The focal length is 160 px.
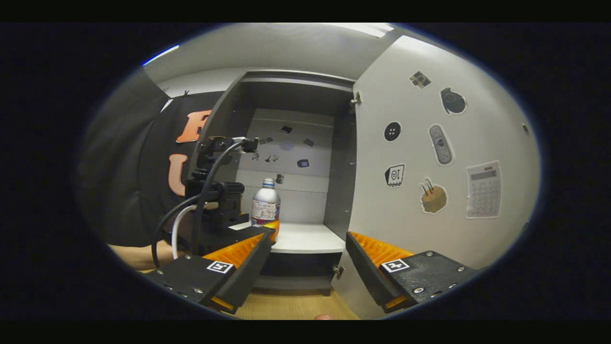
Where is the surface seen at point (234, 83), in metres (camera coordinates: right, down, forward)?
(-0.222, -0.315, 0.373)

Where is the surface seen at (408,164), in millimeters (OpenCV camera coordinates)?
(145, -12, 184)

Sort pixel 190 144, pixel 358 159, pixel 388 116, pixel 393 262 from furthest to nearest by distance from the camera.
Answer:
pixel 190 144 → pixel 358 159 → pixel 388 116 → pixel 393 262

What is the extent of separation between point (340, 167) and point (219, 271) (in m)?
0.51

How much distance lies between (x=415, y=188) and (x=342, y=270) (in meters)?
0.32

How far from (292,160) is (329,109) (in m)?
0.31

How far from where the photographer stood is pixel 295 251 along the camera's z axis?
0.33 metres

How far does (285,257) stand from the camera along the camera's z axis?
0.66 metres

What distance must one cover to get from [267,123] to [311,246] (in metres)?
0.62

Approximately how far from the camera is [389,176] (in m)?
0.23

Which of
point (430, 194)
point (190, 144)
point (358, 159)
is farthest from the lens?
point (190, 144)

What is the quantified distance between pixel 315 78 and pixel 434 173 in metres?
0.51

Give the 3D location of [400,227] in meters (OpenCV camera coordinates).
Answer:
(0.134, 0.087, 0.175)

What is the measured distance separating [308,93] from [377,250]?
57.0 cm

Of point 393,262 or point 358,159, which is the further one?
point 358,159

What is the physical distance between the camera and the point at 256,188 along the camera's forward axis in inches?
25.19

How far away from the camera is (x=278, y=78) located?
1.428ft

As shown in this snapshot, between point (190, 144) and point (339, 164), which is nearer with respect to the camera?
point (339, 164)

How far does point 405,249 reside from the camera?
0.15m

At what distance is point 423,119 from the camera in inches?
5.95

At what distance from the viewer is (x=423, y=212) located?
0.14 m

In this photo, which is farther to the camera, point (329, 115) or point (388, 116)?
point (329, 115)

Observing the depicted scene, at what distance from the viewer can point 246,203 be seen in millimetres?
625
